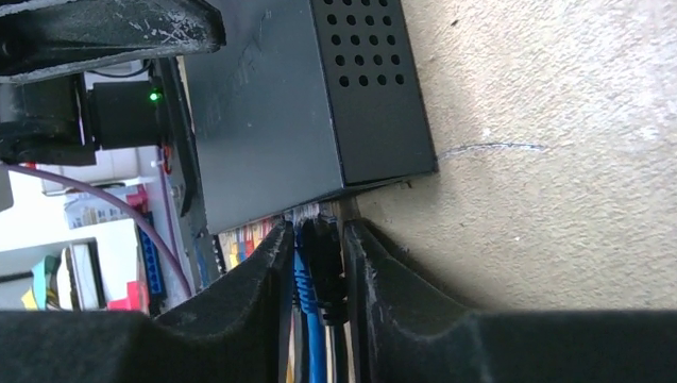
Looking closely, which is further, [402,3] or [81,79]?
[81,79]

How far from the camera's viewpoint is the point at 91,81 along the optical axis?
1.354ft

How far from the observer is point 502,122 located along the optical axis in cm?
9.2

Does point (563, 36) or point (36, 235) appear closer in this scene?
point (563, 36)

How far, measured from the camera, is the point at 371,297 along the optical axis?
0.09 meters

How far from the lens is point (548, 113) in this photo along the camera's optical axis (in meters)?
0.08

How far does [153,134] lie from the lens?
0.42 meters

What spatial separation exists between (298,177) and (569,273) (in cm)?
6.8

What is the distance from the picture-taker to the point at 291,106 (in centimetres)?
12.1

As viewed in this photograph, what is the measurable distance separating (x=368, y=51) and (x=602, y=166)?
2.22 inches

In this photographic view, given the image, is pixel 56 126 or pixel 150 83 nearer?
pixel 56 126

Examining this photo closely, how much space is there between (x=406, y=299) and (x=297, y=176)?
51mm

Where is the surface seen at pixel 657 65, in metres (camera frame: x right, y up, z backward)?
(0.045, 0.018, -0.065)

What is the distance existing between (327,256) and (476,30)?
0.239 feet

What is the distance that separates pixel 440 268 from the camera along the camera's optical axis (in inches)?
4.59

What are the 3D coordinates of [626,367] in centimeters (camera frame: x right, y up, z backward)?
(2.0, -1.2, -3.2)

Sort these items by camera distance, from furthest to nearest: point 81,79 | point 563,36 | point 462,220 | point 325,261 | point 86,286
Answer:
point 86,286 > point 81,79 > point 325,261 > point 462,220 > point 563,36

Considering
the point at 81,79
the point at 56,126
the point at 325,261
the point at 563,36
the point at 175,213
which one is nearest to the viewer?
the point at 563,36

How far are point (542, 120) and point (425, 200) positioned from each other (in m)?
0.04

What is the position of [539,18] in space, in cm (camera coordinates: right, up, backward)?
(3.5, 3.0, -8.1)

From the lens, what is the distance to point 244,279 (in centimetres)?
9.3

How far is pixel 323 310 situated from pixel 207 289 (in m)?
0.05

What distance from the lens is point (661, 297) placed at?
0.230 ft
